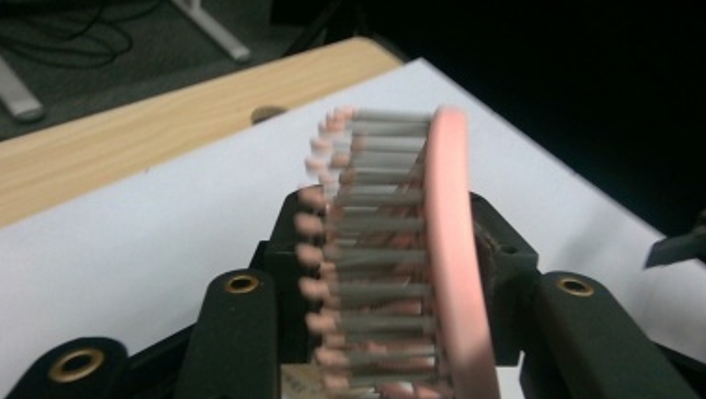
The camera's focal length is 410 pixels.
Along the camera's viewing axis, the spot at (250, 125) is 41.2 cm out.
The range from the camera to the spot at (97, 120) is 36.1 cm.
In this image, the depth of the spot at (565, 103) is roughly 106.4 cm.
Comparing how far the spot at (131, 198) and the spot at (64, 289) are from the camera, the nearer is the spot at (64, 289).
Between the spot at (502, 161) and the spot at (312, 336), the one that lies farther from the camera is the spot at (502, 161).
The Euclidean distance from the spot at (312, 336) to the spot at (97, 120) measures 37.4 cm.
